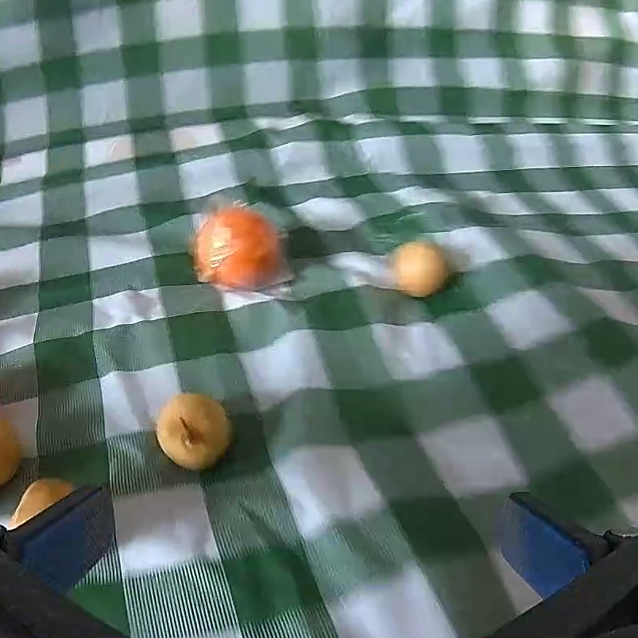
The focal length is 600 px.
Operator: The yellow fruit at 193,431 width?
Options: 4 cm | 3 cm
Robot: 3 cm
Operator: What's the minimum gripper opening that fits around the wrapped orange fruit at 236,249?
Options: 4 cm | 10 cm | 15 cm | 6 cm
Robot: 4 cm
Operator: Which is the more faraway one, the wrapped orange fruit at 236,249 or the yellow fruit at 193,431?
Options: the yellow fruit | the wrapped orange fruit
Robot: the wrapped orange fruit
